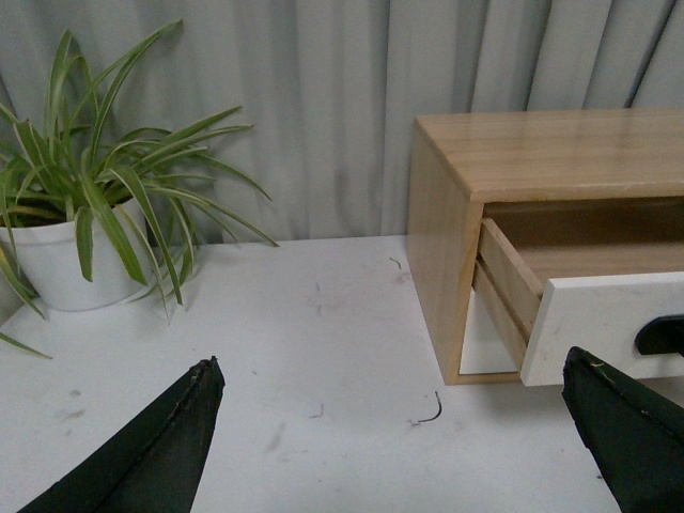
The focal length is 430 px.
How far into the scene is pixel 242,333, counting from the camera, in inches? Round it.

20

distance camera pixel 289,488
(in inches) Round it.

13

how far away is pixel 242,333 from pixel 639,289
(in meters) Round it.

0.39

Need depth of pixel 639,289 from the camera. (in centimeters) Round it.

23

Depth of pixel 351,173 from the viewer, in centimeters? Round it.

63

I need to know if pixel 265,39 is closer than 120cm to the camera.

yes

